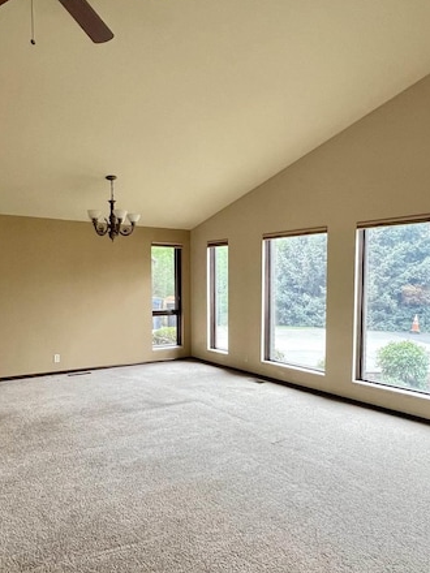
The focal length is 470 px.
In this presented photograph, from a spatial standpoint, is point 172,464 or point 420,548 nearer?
point 420,548

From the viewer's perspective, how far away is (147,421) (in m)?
4.71

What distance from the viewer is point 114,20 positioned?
3.51 metres

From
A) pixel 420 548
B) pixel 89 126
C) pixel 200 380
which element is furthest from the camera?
pixel 200 380

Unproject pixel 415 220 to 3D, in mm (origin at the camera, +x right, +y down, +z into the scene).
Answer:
(2022, -643, 4660)

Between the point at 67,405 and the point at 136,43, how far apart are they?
3749mm

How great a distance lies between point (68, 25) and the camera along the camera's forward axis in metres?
3.49

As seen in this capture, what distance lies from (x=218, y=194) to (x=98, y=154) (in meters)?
2.02

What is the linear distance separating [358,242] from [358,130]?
48.3 inches

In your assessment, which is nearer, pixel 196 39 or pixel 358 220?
pixel 196 39

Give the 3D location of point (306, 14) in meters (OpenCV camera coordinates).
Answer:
(0.70, -2.02, 3.63)

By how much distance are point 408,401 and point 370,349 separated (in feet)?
2.44

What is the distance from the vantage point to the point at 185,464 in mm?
3583

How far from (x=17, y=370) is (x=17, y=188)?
2611mm

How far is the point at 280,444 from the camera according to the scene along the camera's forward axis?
13.0 ft

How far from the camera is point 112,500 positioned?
2.99 metres

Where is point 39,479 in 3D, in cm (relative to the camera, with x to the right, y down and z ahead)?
(-126, 141, 335)

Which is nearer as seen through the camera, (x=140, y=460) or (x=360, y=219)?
(x=140, y=460)

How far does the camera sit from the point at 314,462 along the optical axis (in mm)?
3562

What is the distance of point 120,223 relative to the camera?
634 centimetres

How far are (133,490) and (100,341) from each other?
4.59 metres

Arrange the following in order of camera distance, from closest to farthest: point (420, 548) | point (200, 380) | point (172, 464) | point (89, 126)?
point (420, 548) → point (172, 464) → point (89, 126) → point (200, 380)

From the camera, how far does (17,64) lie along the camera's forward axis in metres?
3.85
